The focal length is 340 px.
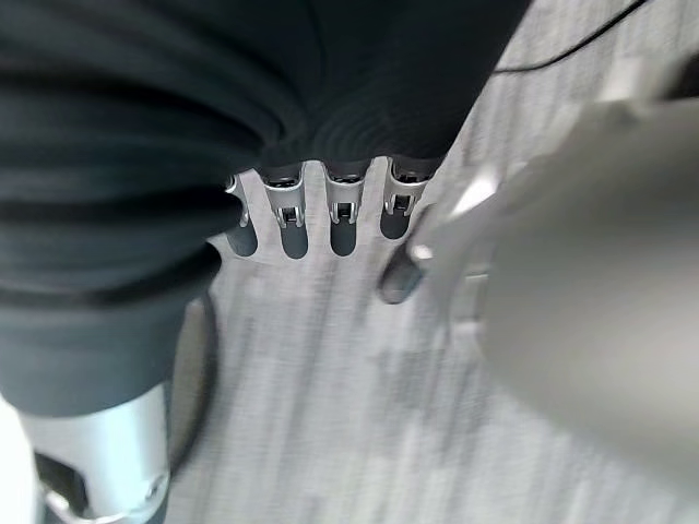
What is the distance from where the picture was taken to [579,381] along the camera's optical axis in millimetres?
189

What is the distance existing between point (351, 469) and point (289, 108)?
0.736 metres

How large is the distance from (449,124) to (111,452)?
0.115 metres

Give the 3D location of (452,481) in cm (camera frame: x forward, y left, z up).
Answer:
(65.8, -22.8, -38.7)

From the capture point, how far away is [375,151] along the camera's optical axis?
9.6cm

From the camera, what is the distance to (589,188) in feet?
0.594

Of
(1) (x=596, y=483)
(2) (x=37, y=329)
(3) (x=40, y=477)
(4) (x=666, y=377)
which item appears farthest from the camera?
(1) (x=596, y=483)

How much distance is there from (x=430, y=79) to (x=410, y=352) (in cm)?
60.1

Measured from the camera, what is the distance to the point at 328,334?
644 millimetres

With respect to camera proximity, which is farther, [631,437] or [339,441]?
[339,441]

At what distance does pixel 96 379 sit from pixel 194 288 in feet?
0.089

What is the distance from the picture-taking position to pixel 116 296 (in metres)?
0.062

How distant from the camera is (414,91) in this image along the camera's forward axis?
7.0cm

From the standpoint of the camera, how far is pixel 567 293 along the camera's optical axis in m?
0.183

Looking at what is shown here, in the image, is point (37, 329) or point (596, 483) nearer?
point (37, 329)

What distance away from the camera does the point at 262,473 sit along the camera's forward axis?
27.67 inches

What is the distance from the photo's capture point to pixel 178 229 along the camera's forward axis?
61 mm

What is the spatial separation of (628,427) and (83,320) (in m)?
0.243

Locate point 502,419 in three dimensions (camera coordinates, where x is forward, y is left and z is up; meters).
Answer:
(0.629, -0.309, -0.257)

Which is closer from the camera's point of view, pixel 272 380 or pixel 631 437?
pixel 631 437

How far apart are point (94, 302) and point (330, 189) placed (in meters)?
0.118

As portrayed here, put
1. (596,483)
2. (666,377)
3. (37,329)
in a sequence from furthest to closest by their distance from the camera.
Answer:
(596,483)
(666,377)
(37,329)

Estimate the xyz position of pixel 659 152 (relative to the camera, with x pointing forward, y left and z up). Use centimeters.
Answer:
(16.0, -15.2, 5.9)
